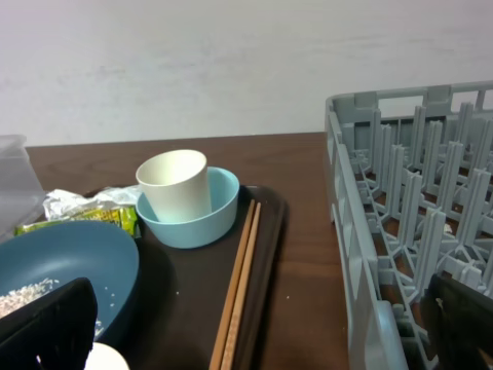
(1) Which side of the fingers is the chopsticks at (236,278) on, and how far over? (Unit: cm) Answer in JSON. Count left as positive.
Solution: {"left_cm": 1.7}
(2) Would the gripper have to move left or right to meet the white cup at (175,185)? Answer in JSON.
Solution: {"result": "left"}
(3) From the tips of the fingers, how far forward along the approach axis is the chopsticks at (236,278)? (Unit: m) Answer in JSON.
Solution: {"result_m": 0.181}
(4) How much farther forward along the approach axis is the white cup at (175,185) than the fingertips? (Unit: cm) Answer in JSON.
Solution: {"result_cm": 22.5}
